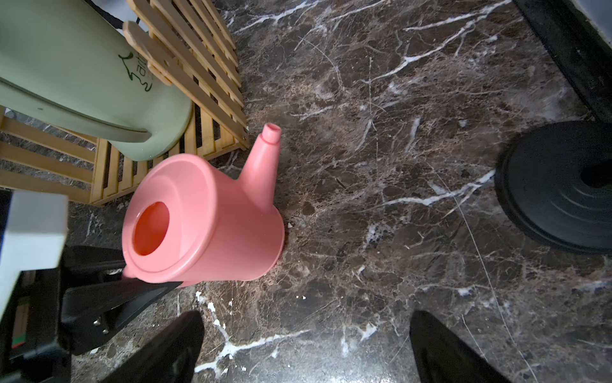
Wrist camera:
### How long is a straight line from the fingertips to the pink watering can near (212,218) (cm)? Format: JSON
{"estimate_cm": 8.8}

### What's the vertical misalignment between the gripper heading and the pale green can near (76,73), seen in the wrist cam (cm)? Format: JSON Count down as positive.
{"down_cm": -9.5}

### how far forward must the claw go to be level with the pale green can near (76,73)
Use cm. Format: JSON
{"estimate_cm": 17.8}

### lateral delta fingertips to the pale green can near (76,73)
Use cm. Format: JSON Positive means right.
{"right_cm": -22.9}

